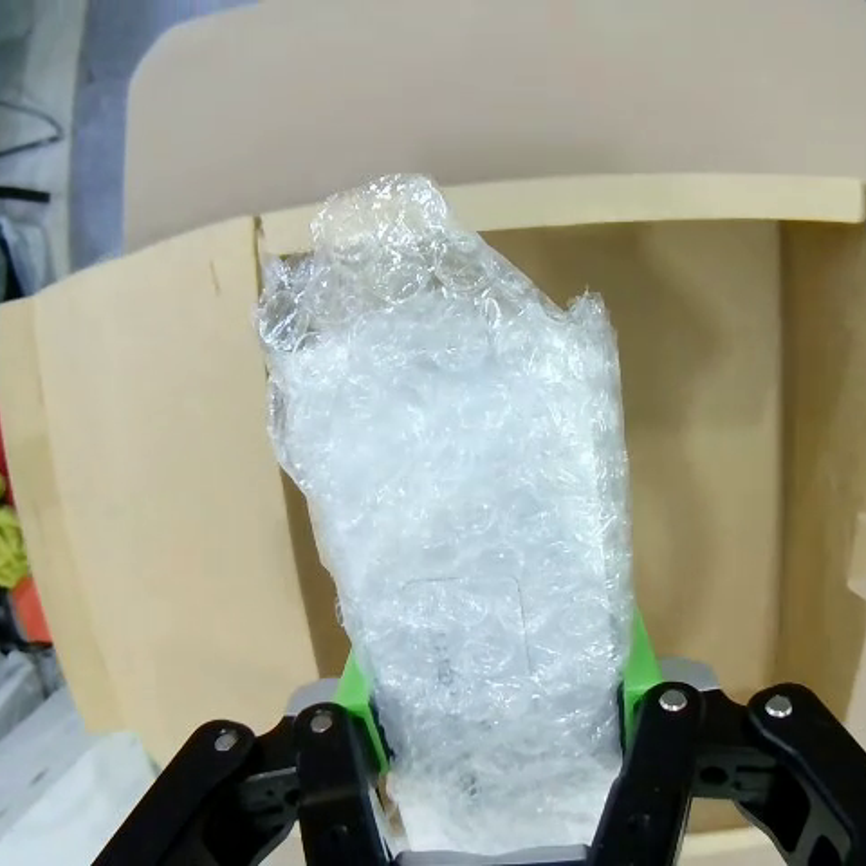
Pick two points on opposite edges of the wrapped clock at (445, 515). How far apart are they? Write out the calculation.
True size ≈ 5.3 cm
Edge pixels: (315, 533), (628, 491)
Size in the image = sqrt((628 - 315)^2 + (533 - 491)^2) = 316 px
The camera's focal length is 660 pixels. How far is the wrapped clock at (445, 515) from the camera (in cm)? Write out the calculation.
Distance from the camera = focal length * true size / size in the image = 660 * 5.3 / 316 = 11.1 cm
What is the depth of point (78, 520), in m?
0.258
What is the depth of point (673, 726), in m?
0.095
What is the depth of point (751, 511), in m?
0.269
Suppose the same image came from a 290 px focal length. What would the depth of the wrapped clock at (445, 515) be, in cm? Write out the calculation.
Distance from the camera = focal length * true size / size in the image = 290 * 5.3 / 316 = 4.9 cm
